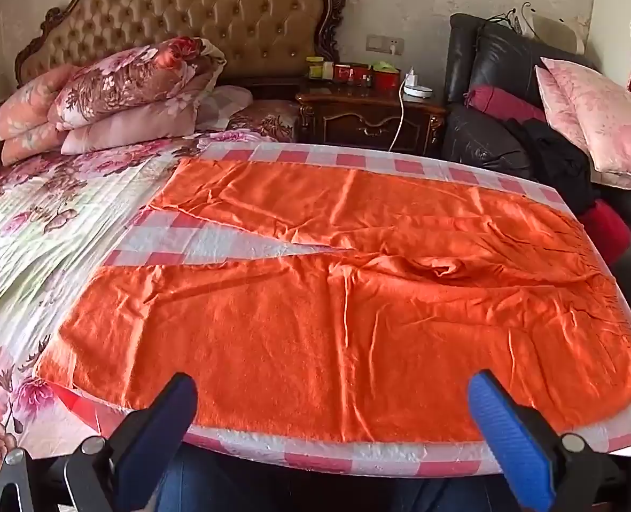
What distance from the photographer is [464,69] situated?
3.650 ft

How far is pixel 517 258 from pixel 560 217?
21.3cm

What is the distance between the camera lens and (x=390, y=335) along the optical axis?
0.32 meters

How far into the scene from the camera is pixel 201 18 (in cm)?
119.5

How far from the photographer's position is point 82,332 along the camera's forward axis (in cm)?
30.7

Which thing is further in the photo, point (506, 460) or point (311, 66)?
point (311, 66)

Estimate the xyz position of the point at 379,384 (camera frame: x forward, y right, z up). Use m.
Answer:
(0.275, 0.056, -0.114)

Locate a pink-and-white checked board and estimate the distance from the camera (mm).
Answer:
(336, 458), 228 mm

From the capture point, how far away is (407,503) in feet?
0.96

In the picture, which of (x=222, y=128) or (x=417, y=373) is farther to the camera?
(x=222, y=128)

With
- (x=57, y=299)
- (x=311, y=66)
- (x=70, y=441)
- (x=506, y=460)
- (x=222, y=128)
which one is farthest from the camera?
(x=311, y=66)

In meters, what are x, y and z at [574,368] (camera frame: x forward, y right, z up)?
(0.270, 0.289, -0.119)

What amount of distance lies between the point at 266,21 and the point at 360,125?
2.301 feet

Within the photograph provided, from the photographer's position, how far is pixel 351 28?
1275 millimetres

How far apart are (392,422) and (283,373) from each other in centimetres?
10.6

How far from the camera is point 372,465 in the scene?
226 mm

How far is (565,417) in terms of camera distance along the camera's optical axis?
22.4 centimetres

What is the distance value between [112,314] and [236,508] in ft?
0.83
